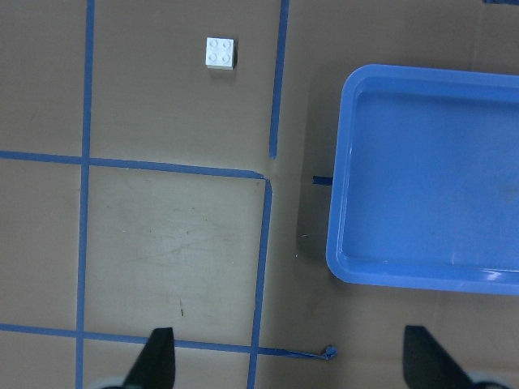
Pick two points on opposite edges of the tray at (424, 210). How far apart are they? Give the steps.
Physical size ≈ 26.4 cm
Edges: (421, 288), (438, 70)
Apparent size = √((438 - 421)² + (288 - 70)²) = 219 px
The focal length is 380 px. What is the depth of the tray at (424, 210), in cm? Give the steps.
Depth = focal length × physical size / apparent size = 380 × 26.4 / 219 = 45.8 cm
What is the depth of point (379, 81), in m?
0.451
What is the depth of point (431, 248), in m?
0.491
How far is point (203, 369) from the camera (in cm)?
51.9
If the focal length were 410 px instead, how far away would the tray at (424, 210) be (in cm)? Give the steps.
Depth = focal length × physical size / apparent size = 410 × 26.4 / 219 = 49.4 cm
